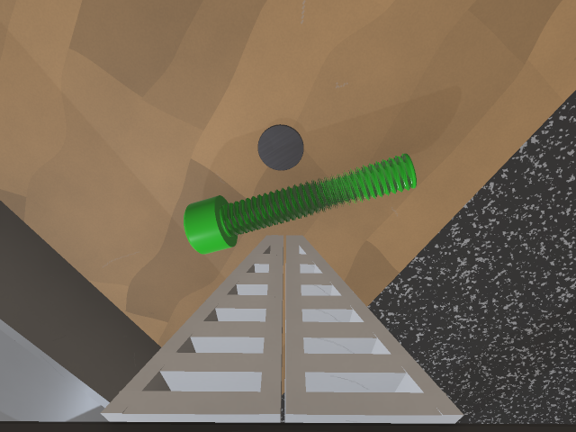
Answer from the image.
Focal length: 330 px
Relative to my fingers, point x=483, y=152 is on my right.
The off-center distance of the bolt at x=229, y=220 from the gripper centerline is 2.5 cm to the left.
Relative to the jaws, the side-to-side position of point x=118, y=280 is 9.5 cm to the left.
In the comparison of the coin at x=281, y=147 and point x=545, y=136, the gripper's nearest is the coin at x=281, y=147.
